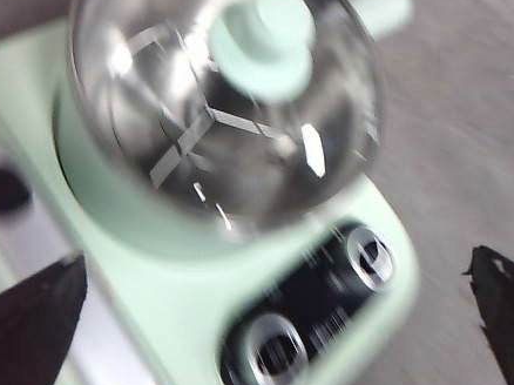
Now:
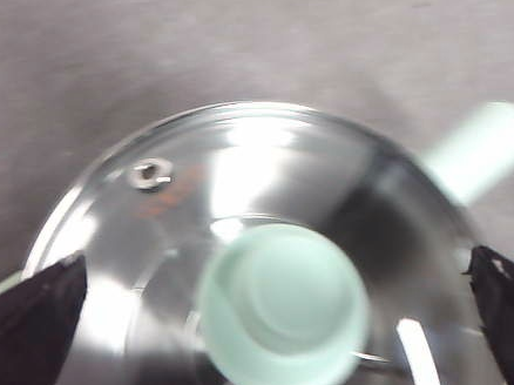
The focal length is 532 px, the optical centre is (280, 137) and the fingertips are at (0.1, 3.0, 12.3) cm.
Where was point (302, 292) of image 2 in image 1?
[288, 21]
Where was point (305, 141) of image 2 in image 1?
out of view
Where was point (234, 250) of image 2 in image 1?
[234, 3]
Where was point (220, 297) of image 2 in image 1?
[224, 29]
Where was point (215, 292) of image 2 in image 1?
[220, 25]
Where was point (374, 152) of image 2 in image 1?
out of view
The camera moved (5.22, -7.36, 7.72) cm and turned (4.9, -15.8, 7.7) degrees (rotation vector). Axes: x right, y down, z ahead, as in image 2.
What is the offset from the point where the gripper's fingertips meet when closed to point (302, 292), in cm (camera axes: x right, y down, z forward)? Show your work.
In image 1: (288, 21)
Lens distortion: small
With the camera's turn undone = (288, 21) rotated by (-4.9, 15.8, -7.7) degrees = (424, 54)
Shift in y = 54 − 292 = -238 px
Pixels from centre = 54 − 137 = -83 px
Depth = (focal length × move down − pixels from centre × move ahead) / shift = (532 × (-7.36) − (-83) × 7.72) / (-238) = (-3915.52 − (-640.76)) / (-238) = -3274.76 / (-238) = 13.8 cm
Right of the camera = (x − centre x) × depth / focal length = (302 − 280) × 13.8 / 532 = 0.6 cm
Down from the camera = (y − centre y) × depth / focal length = (292 − 137) × 13.8 / 532 = 4.0 cm
Offset = (right, down, depth) − fingertips = (0.6, 4.0, 13.8) − (0.1, 3.0, 12.3) = (0.5, 1.0, 1.5) cm
If I closed now, would that point be between the fingertips? maybe
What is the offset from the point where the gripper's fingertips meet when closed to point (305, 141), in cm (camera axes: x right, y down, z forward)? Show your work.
In image 1: out of view, so can't triangulate
Estimated depth ≈ 21.1 cm
Right of the camera = (x − centre x) × depth / focal length = (305 − 280) × 21.1 / 532 = 1.0 cm
Down from the camera = (y − centre y) × depth / focal length = (141 − 137) × 21.1 / 532 = 0.2 cm
Offset = (right, down, depth) − fingertips = (1.0, 0.2, 21.1) − (0.1, 3.0, 12.3) = (0.9, -2.8, 8.8) cm
If I closed now, would that point be between the fingertips? no
